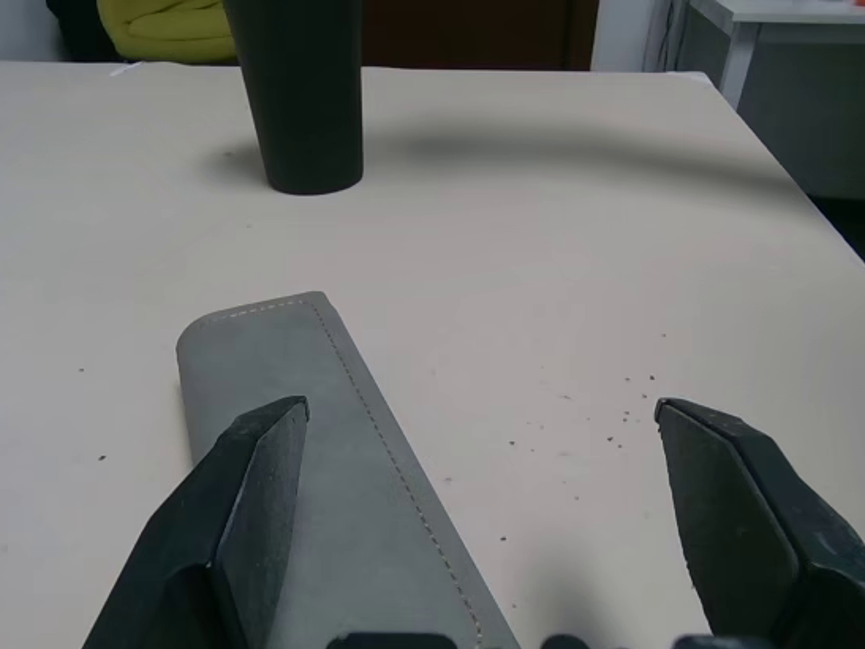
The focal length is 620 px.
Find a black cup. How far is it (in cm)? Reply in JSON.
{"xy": [299, 46], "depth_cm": 31.7}
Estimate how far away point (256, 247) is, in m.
0.317
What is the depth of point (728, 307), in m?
0.264
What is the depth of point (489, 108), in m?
0.508
